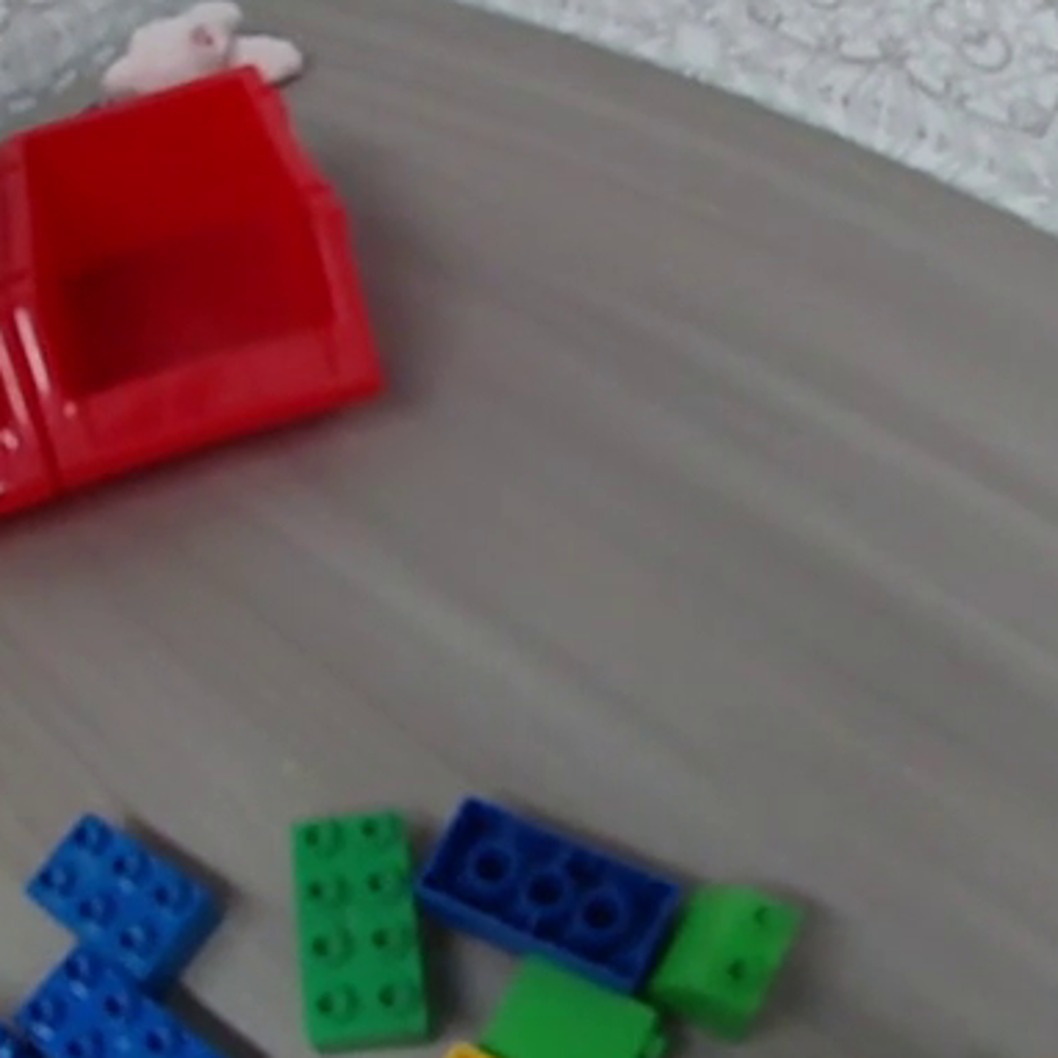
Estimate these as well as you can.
What's the distance to the legos from the camera position? Use a full sentence.
Answer:
Judging by eye, the legos is 29.7 cm from the camera.
gripper aperture needed for the legos? Use a full sentence.
Answer:
A grasp on one of the legos requires a jaw opening of about 3.3 cm.
